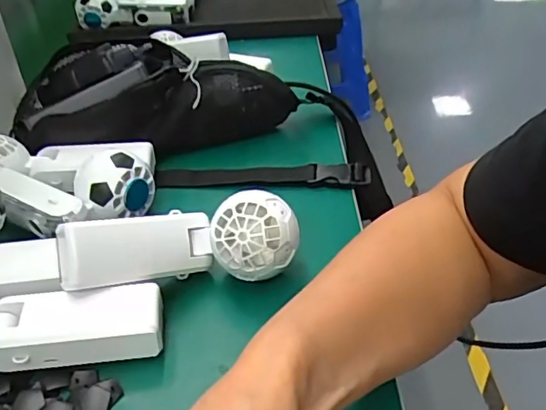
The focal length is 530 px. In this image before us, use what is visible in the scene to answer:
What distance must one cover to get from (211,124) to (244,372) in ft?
1.198

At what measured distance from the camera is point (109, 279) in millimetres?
342

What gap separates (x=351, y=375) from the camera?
24.3 cm

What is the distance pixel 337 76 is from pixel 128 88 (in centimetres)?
216.0

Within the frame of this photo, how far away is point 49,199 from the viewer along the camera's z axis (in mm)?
404

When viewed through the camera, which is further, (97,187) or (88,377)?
(97,187)

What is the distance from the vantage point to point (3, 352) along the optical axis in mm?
316

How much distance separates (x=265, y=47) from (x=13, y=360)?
2.178 feet

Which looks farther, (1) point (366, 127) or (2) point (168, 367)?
(1) point (366, 127)

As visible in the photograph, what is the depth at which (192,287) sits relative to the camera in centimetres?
39.5

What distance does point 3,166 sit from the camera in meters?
0.460

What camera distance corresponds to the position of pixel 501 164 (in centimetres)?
28.8

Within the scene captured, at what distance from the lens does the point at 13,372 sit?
0.327 metres

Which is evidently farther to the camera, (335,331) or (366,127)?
(366,127)

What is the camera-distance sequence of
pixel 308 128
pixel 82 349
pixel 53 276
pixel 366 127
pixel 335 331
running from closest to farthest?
1. pixel 335 331
2. pixel 82 349
3. pixel 53 276
4. pixel 308 128
5. pixel 366 127

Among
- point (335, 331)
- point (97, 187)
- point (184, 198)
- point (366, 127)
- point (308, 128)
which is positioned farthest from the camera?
point (366, 127)

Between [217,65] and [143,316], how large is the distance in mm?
299

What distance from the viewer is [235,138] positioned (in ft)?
1.857

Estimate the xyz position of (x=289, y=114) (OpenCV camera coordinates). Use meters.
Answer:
(0.017, -0.097, 0.572)

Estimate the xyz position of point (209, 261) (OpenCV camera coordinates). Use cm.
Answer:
(-4.6, 4.1, 38.7)

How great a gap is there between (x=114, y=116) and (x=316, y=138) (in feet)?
0.747

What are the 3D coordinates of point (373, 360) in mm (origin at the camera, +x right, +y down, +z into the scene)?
(47, 73, 254)

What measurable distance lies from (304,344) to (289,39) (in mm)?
685
